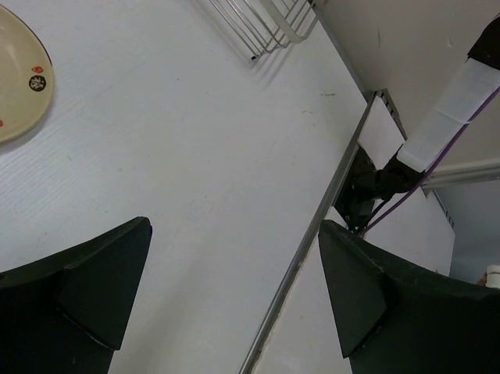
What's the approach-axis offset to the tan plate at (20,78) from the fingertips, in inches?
8.0 inches
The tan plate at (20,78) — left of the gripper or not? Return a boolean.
true
